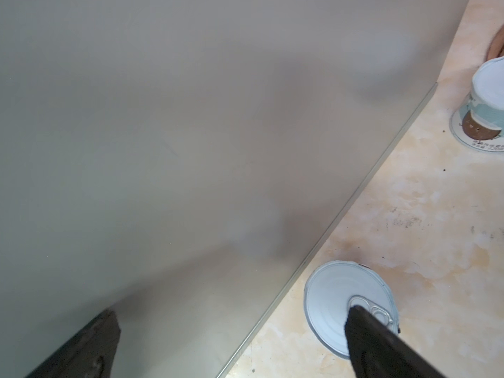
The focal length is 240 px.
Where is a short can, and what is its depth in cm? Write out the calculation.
Position in the image: (333, 306)
Edge pixels: (309, 325), (387, 285)
Span in pixels = √((387 − 309)² + (325 − 285)²) = 88 px
True span ≈ 7.5 cm
Depth = focal length × true span ÷ span in pixels = 240 × 7.5 ÷ 88 = 20.5 cm
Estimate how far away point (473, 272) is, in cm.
22.9
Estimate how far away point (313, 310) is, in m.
0.215
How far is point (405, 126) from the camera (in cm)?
29.8
